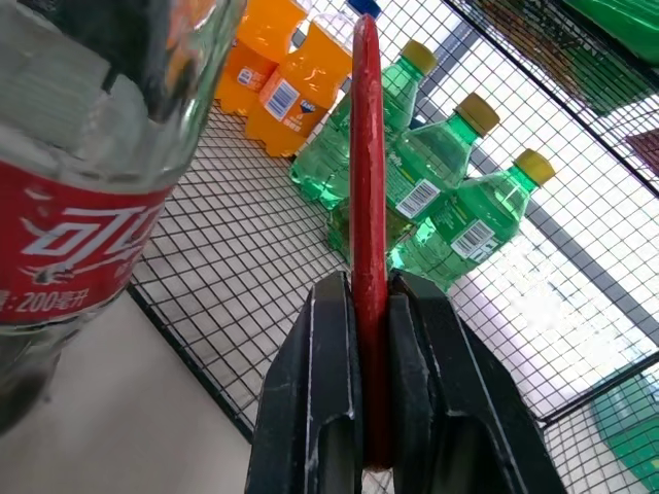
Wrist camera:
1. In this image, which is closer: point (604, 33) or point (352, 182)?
point (352, 182)
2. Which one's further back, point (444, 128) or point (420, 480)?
Probably point (444, 128).
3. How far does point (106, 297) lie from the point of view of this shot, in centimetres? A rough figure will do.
The depth is 10 centimeters.
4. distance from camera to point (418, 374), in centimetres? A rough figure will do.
Approximately 6 centimeters.
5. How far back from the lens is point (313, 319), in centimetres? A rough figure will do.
About 7 centimeters.
